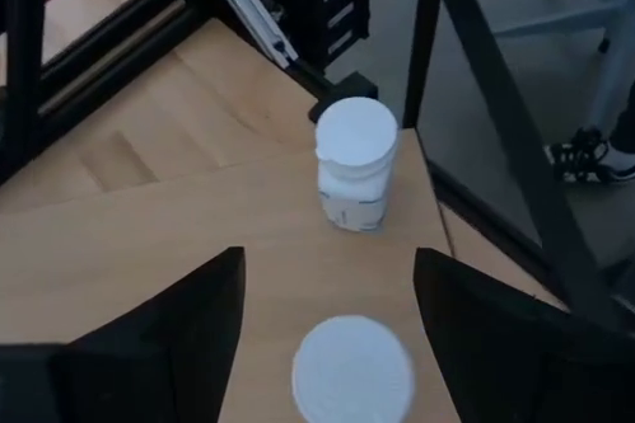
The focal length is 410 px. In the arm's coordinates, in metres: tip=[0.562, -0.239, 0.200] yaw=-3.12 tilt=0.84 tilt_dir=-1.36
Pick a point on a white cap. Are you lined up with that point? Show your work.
White cap: pixel (353, 374)
Going straight down, the gripper lands at: (357, 312)
Offset right in the image ≈ -0.003 m
Offset up in the image ≈ -0.022 m
Image right, in the arm's axes = (cos(yaw), sin(yaw)) = (cos(-3.12), sin(-3.12)) = (-1.000, -0.022)
Image up, in the arm's axes = (-sin(yaw), cos(yaw)) = (0.022, -1.000)
Move = offset right × image right + offset up × image up = -0.003 × (-1.000, -0.022) + (-0.022) × (0.022, -1.000) = (0.003, 0.022) m
Goal = tip + move = (0.562, -0.239) + (0.003, 0.022) = (0.565, -0.217) m
Distance to move = √(0.003² + 0.022²) = 0.022 m
Lined up (within 0.02 m)? 0.022 ≥ 0.02, so no
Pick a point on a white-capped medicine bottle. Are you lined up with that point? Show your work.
White-capped medicine bottle: pixel (355, 131)
Going straight down, the gripper lands at: (357, 312)
Offset right in the image ≈ 0.004 m
Offset up in the image ≈ 0.084 m
Image right, in the arm's axes = (cos(yaw), sin(yaw)) = (cos(-3.12), sin(-3.12)) = (-1.000, -0.022)
Image up, in the arm's axes = (-sin(yaw), cos(yaw)) = (0.022, -1.000)
Move = offset right × image right + offset up × image up = 0.004 × (-1.000, -0.022) + 0.084 × (0.022, -1.000) = (-0.002, -0.084) m
Goal = tip + move = (0.562, -0.239) + (-0.002, -0.084) = (0.560, -0.323) m
Distance to move = √((-0.002)² + (-0.084)²) = 0.084 m
Lined up (within 0.02 m)? 0.084 ≥ 0.02, so no
